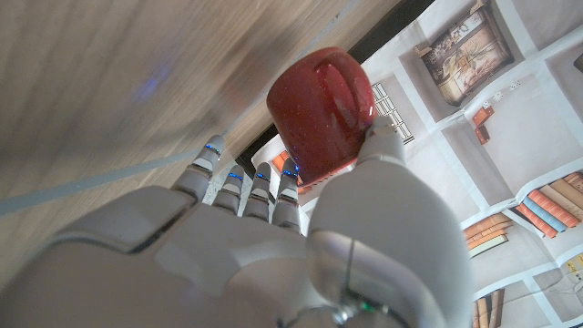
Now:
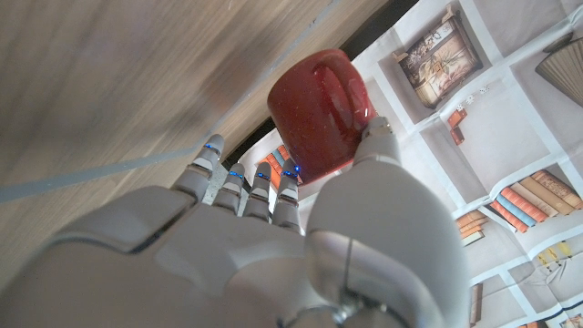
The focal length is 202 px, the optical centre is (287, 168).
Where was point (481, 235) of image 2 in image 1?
[504, 239]
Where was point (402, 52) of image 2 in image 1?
[425, 46]
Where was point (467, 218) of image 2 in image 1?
[490, 221]
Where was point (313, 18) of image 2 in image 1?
[337, 13]
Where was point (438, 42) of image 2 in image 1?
[465, 35]
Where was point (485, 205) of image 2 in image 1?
[510, 208]
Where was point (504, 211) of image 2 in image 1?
[531, 215]
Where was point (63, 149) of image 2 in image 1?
[92, 153]
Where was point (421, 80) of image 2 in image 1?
[445, 76]
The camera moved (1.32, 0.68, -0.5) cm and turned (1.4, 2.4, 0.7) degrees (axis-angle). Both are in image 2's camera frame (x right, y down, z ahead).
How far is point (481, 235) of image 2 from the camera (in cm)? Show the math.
Same point in image 1: (504, 239)
Lens distortion: small
With the camera's turn undone = (504, 239) rotated by (-1.4, -2.4, -0.7) degrees = (489, 239)
Parallax in x = 489 - 481 = 8 px, too small to triangulate
Depth by eye ~ 44.6 cm
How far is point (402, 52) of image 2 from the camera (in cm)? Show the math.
Same point in image 1: (425, 46)
Lens distortion: small, but non-square pixels can throw off triangulation
Depth by eye ~ 38.6 cm
